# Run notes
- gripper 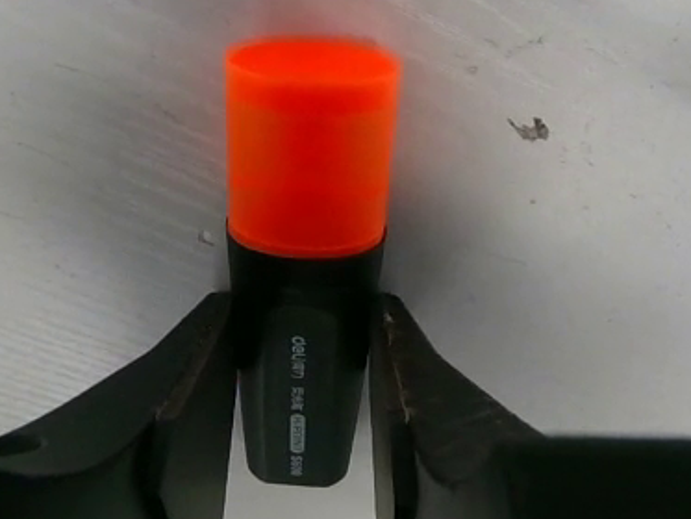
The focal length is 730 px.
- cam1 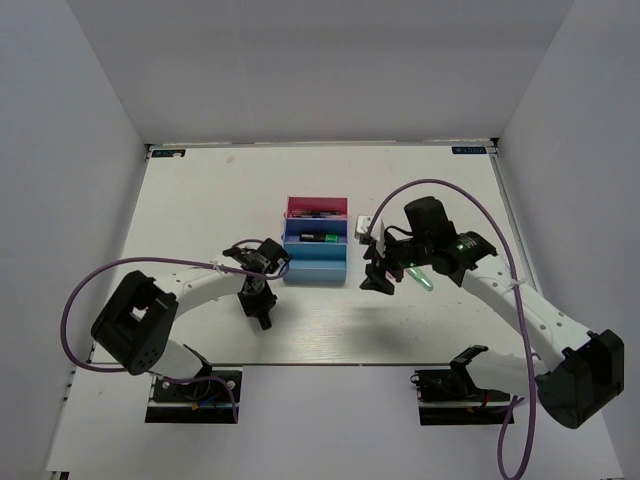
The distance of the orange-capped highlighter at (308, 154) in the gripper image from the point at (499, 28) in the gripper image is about 3.6 cm.
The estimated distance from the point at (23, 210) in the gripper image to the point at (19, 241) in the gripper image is 0.8 cm.
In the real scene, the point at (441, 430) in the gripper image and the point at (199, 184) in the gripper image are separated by 7.0 cm, point to point.
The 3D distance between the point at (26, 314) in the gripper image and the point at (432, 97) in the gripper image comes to 9.5 cm.
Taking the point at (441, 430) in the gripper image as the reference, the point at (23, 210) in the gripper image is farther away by 5.4 cm.
